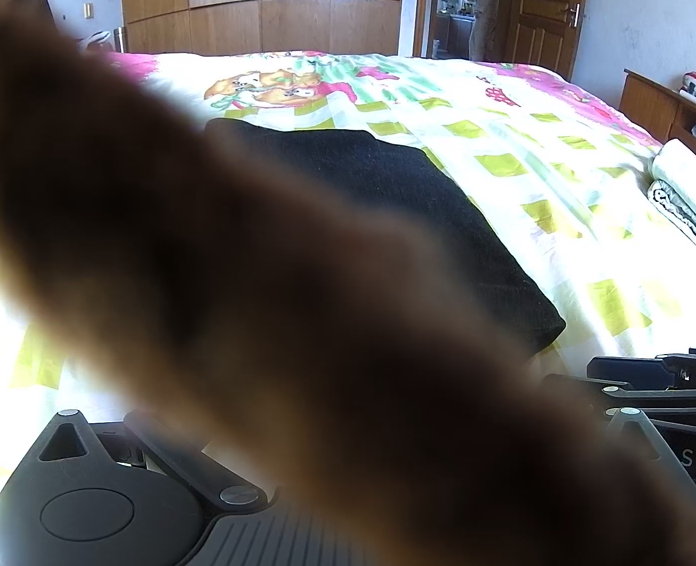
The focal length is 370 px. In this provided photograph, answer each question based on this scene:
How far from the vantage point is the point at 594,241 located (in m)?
0.296

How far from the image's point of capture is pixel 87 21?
3.738ft

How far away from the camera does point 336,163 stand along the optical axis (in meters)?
0.256

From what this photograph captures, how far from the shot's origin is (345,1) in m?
1.742

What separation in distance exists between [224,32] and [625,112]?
2.147 metres

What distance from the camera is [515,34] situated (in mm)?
2374

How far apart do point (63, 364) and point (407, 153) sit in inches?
12.21

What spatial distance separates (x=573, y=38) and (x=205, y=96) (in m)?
2.508

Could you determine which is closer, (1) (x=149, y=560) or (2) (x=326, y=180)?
(1) (x=149, y=560)

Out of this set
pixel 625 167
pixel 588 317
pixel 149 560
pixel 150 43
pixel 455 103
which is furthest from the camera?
pixel 150 43

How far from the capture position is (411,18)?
2.151 metres

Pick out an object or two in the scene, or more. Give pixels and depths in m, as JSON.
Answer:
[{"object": "pants", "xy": [424, 210], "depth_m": 0.234}]

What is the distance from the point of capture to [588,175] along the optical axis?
0.400m

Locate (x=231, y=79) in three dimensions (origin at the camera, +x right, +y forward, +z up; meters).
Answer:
(-0.248, 0.691, 0.435)

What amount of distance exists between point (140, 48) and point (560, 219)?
93.72 inches

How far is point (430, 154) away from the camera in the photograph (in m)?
0.394

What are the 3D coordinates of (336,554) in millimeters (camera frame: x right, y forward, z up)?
(-2, 45, -40)

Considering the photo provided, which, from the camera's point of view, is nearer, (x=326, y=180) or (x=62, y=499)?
(x=62, y=499)
